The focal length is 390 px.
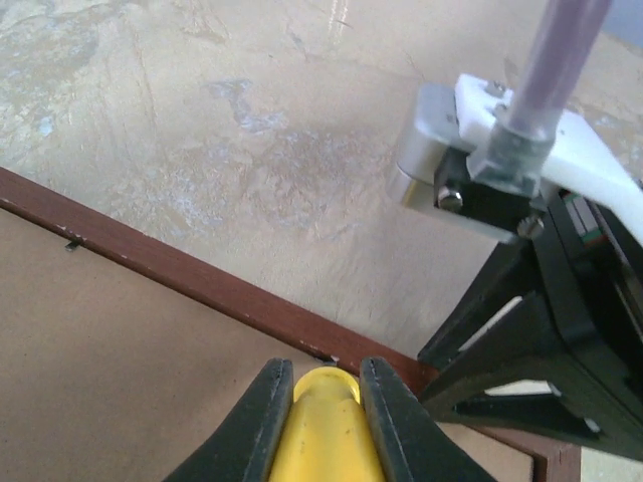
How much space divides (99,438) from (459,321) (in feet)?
0.49

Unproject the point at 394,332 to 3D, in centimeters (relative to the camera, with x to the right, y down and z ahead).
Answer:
(3.6, 4.6, 19.8)

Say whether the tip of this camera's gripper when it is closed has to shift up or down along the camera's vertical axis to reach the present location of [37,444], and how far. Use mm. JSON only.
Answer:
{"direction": "down", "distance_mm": 42}

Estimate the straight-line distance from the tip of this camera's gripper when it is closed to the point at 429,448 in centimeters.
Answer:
4.4

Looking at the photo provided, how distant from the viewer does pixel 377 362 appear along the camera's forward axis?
8.4cm

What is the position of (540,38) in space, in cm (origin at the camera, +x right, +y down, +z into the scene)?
(4.0, -3.7, 7.1)

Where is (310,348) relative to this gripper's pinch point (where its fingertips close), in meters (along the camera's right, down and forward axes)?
(-0.007, 0.014, 0.080)

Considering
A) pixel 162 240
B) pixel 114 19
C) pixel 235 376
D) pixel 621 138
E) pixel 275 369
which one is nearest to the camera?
pixel 275 369

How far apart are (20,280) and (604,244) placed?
0.740ft

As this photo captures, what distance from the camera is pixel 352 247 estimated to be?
219mm

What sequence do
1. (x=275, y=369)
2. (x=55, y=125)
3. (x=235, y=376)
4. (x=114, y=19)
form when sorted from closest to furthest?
(x=275, y=369) → (x=235, y=376) → (x=55, y=125) → (x=114, y=19)

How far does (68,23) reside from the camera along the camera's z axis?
27.4cm

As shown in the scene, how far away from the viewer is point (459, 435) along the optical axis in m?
0.17

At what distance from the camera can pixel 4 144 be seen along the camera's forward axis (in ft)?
0.71

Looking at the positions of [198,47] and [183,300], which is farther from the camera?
[198,47]

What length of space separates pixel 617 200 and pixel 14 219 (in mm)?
238

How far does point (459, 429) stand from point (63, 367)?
0.567 ft

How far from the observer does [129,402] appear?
0.16 m

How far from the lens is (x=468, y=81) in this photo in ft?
0.36

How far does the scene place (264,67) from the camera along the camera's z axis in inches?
11.26

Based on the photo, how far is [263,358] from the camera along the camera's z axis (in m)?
0.17

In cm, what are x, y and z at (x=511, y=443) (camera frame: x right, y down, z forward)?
(8.6, 9.1, 17.7)

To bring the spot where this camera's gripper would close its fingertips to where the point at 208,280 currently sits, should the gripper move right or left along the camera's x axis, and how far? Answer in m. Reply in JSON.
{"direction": "left", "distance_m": 0.054}

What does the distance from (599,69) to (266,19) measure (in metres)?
0.31

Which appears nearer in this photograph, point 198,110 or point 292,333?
point 292,333

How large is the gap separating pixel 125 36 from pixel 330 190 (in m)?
0.19
